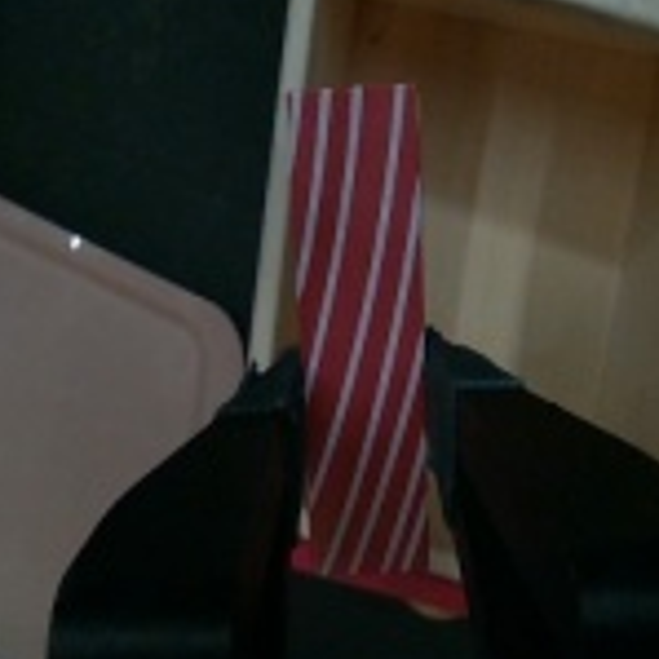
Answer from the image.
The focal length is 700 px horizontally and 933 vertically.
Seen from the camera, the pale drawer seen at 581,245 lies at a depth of 23.5 centimeters.
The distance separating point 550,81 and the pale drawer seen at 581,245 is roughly 4.3 centimeters.
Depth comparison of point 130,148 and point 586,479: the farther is point 130,148.
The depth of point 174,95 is 25.5 centimeters.
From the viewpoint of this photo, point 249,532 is 8.3 centimeters away.
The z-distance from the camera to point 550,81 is 23.3 centimeters.
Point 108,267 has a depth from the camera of 25.3 centimeters.
